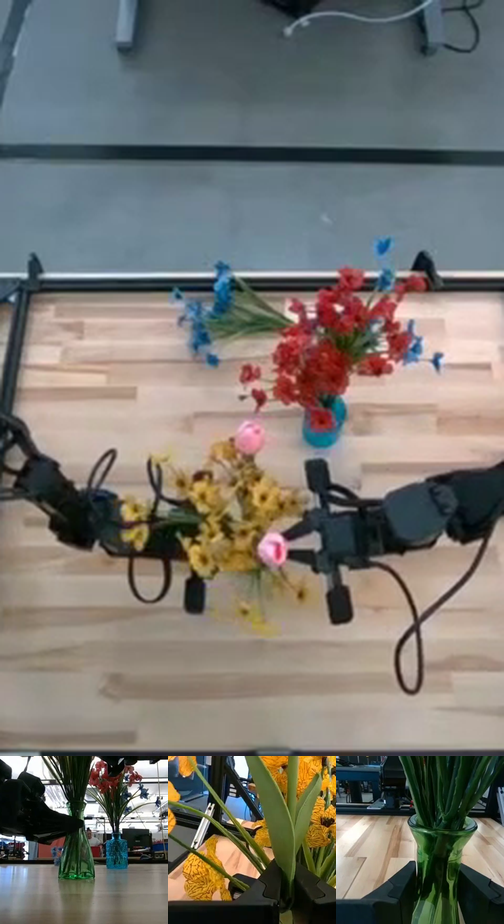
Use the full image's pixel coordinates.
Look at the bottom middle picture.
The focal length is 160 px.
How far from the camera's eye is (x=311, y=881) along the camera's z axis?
7.0cm

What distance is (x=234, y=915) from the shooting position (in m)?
0.035

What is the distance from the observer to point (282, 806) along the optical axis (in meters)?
0.079

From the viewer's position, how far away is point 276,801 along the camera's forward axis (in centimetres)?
8.0

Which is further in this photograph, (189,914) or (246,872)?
(246,872)

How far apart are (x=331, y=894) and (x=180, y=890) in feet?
1.114

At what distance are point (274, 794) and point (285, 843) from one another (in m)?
0.025

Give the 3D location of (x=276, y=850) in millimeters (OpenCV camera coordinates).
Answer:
(13, 6, 90)

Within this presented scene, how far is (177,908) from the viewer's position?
3.5 cm

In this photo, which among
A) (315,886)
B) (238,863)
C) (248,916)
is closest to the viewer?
(248,916)

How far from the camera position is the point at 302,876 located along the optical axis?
0.077 m

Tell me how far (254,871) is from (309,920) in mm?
361

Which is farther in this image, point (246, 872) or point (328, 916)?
point (246, 872)

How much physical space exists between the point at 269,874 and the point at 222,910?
0.158 feet

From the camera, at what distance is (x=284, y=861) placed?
9.0 cm

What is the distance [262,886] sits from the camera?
6.9 cm

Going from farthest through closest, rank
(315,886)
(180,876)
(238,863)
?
(238,863), (180,876), (315,886)

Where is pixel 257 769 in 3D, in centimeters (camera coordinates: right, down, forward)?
(0.3, -3.5, 8.1)

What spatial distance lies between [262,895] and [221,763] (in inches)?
19.49

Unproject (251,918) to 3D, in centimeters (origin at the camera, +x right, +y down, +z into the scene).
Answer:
(0.0, 1.6, 3.5)

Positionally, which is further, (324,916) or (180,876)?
(180,876)

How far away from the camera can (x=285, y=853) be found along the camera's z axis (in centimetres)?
8.8
